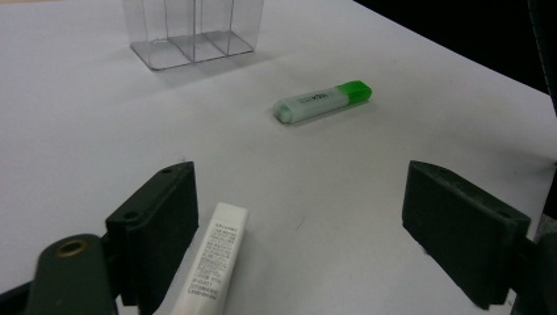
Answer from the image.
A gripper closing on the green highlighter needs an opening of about 2 cm.
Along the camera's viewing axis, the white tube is 14 cm out.
